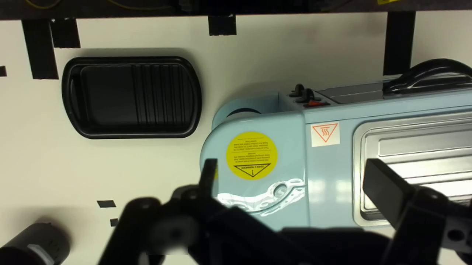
the yellow round sticker width, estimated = 6.5 centimeters
estimated depth of the dark cylinder = 56.6 centimeters
camera-to-round button distance = 35.4 centimeters
